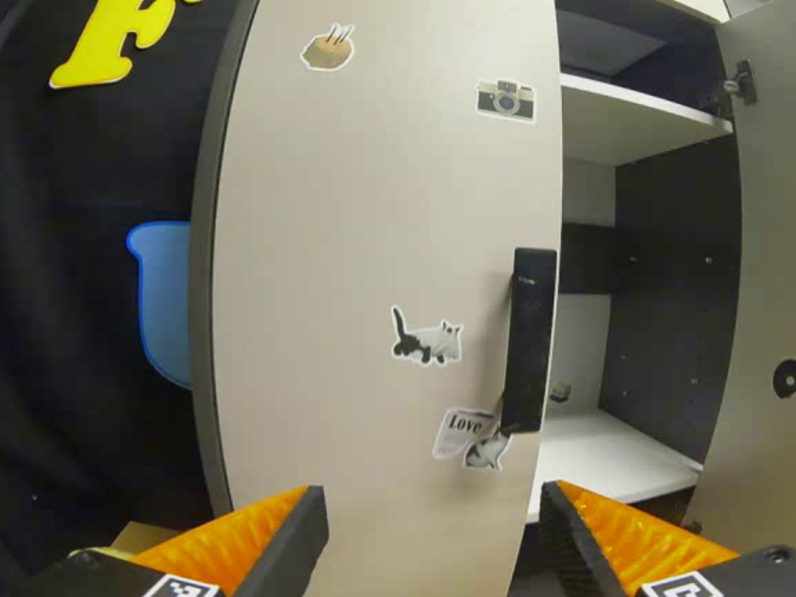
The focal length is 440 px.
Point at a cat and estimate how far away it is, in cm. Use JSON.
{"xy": [427, 337], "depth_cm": 30.9}
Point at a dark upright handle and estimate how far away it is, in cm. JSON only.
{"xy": [529, 341], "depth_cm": 28.7}
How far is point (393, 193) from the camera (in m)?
0.298
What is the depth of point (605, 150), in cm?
56.0
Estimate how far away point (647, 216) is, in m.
0.570
